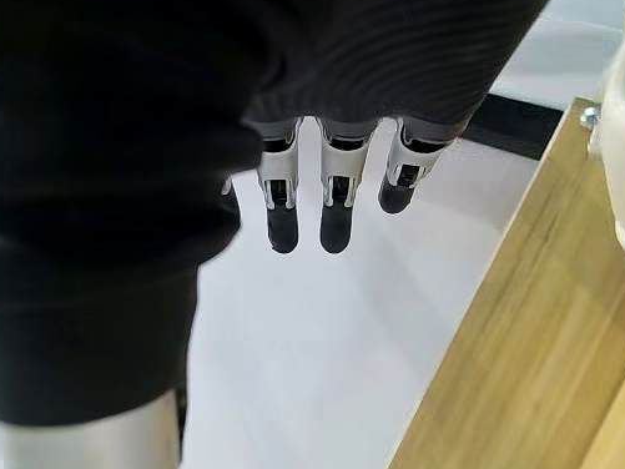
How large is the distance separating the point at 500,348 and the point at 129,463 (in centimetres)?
18.7

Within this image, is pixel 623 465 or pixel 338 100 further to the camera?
pixel 623 465

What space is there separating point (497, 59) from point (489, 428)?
18.3cm

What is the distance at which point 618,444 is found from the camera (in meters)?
0.14

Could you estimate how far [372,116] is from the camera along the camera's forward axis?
8.2 centimetres

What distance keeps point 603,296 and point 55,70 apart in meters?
0.22

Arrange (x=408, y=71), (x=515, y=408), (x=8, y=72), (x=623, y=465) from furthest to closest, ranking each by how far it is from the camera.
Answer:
(x=515, y=408) > (x=623, y=465) > (x=408, y=71) > (x=8, y=72)

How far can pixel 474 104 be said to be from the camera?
0.08 meters

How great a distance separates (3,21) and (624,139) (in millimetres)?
137

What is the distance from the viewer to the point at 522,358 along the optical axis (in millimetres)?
187

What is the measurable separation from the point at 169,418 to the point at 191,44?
5.8 cm

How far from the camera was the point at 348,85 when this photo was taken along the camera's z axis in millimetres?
70

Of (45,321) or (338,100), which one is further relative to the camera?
(338,100)

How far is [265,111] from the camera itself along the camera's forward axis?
7.9cm

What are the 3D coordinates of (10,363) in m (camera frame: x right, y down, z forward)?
(-0.038, 0.016, 0.046)

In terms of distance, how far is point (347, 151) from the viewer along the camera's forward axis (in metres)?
0.13

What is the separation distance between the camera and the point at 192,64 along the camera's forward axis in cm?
4.6

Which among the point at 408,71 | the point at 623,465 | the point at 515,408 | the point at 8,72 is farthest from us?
the point at 515,408

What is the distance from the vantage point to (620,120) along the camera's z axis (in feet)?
0.35

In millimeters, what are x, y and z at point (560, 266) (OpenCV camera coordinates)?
(128, 17, 191)

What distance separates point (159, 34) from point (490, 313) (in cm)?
20.3

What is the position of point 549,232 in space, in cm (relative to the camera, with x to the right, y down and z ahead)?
(12.5, -0.1, 19.8)

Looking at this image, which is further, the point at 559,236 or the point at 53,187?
the point at 559,236
